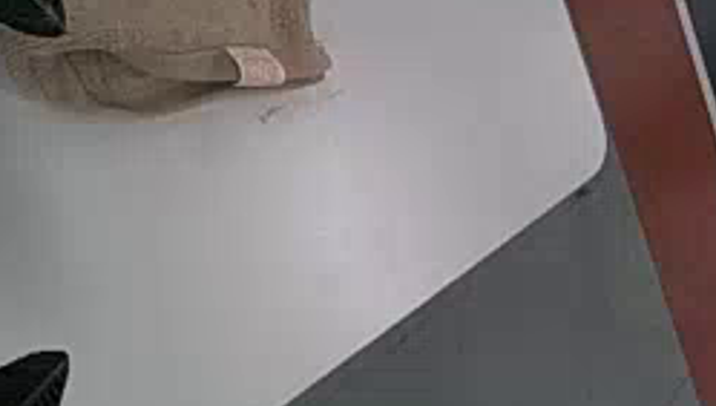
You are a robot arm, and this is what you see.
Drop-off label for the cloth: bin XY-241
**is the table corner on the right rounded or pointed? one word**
Rounded

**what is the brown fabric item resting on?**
It's resting on the white tabletop.

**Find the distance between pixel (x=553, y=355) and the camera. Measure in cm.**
around 178.4 cm

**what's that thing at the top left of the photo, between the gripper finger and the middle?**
It looks like a folded tan cloth, probably a towel.

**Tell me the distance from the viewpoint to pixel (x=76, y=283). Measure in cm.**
around 25.1 cm

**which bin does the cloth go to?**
bin XY-241

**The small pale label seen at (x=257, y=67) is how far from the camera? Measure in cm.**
around 29.8 cm

